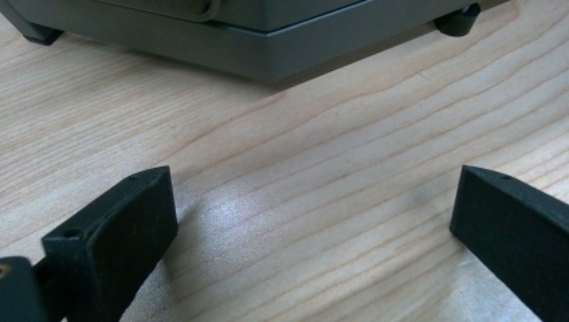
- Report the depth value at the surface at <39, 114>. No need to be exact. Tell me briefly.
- I'd say 13 cm.
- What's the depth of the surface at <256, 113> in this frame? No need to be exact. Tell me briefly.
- 13 cm, roughly.
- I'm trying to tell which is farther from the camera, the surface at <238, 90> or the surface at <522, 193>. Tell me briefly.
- Farther: the surface at <238, 90>
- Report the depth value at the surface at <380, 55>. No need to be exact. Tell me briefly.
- Looks like 14 cm.
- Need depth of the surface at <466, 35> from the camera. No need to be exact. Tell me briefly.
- Its depth is about 15 cm.
